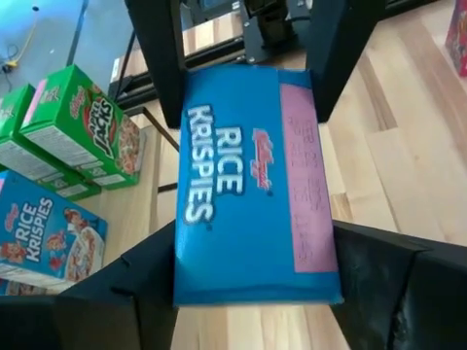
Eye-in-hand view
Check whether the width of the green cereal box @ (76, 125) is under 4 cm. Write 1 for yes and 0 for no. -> 0
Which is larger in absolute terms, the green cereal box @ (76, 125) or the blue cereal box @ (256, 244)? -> green cereal box
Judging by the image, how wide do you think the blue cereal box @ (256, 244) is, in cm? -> 4.1
